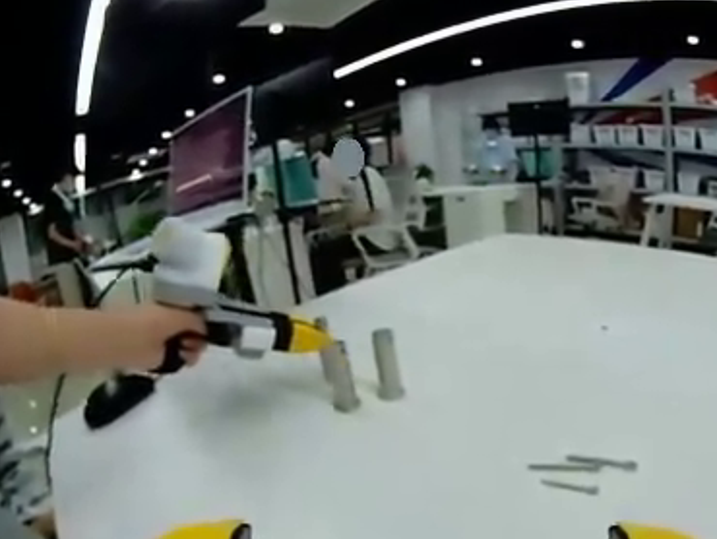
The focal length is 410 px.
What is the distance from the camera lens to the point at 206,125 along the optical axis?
2.680 feet

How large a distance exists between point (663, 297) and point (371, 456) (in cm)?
52.5

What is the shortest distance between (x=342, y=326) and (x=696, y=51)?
5.747 metres

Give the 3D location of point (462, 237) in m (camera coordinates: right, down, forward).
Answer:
(0.909, -0.299, 3.563)

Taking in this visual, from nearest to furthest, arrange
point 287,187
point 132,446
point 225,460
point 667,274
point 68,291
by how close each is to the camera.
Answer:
point 225,460, point 132,446, point 667,274, point 287,187, point 68,291

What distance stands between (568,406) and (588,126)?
5.475m

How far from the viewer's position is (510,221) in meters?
3.810

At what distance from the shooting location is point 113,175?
15.678 ft

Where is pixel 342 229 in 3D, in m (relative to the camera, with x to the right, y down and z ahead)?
(-0.108, -0.257, 2.635)

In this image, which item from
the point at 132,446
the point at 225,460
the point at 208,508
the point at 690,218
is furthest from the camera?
the point at 690,218

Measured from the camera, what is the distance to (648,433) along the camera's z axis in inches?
9.35

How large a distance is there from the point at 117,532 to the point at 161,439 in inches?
5.05

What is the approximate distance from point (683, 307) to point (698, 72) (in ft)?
17.591

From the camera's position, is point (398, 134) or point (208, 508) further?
point (398, 134)

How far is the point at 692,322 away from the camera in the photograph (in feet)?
1.332

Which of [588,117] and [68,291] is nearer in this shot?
[68,291]

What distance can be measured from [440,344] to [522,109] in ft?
12.731

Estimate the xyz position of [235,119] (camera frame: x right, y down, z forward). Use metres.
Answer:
(-0.244, -0.300, 0.744)

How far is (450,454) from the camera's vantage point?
0.272 metres

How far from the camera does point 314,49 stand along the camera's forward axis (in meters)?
4.444

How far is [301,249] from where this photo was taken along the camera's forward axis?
236.4 centimetres

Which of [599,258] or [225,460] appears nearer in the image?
[225,460]

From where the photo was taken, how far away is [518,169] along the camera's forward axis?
433.3 centimetres
